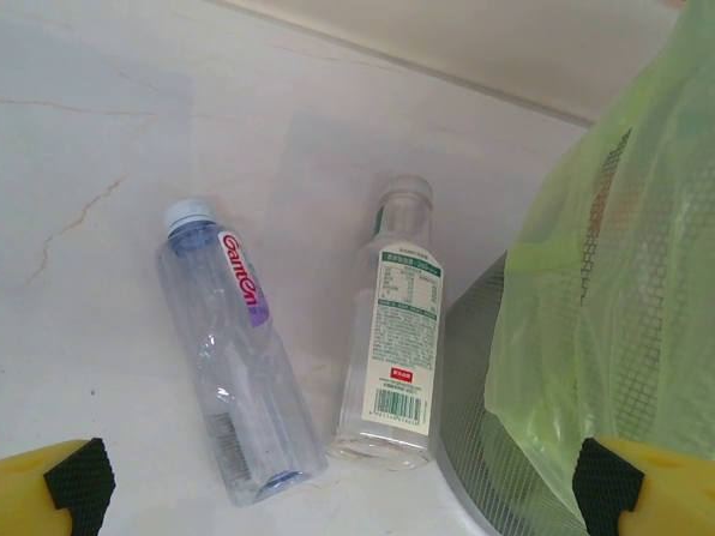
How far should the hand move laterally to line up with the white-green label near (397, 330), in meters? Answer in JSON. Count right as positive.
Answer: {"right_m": 0.034}
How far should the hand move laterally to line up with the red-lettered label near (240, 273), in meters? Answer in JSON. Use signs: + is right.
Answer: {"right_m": -0.055}
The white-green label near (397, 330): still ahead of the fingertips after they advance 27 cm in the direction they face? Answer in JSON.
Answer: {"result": false}
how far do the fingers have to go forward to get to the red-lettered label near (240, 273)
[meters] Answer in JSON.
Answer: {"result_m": 0.178}
